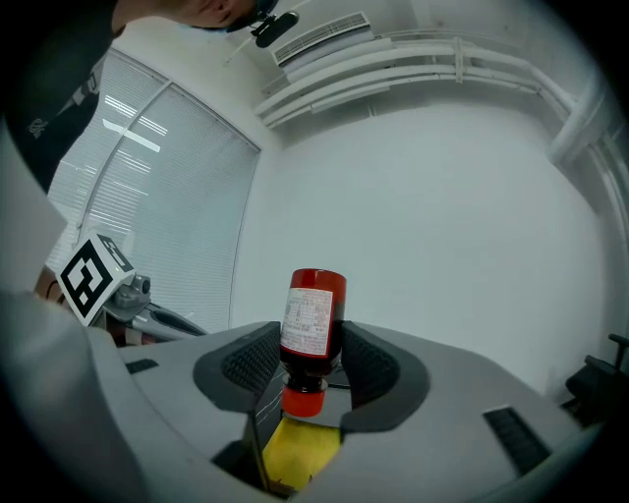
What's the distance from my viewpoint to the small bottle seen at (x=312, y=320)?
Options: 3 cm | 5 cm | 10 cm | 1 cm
10 cm
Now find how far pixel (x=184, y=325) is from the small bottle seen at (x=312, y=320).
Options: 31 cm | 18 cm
18 cm
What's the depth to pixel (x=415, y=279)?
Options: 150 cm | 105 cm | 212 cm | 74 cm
74 cm
